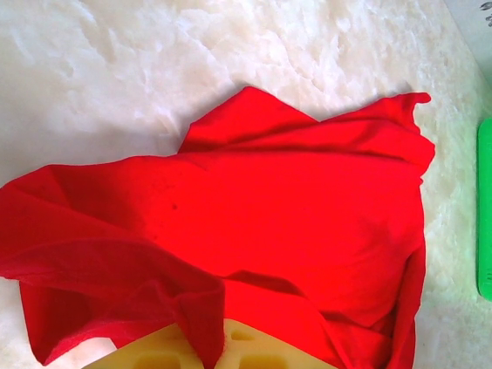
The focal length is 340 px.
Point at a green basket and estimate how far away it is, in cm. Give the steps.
Location: (485, 131)
Endpoints: (484, 122), (484, 297)
Apparent size = 297 - 122 = 175 px
Actual size ≈ 28.9 cm
Distance from the camera = focal length · actual size / apparent size = 340 · 28.9 / 175 = 56.1 cm
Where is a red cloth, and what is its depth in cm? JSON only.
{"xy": [281, 222], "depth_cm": 27.9}
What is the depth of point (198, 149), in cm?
24.4
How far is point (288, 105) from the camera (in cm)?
29.2
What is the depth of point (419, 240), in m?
0.386
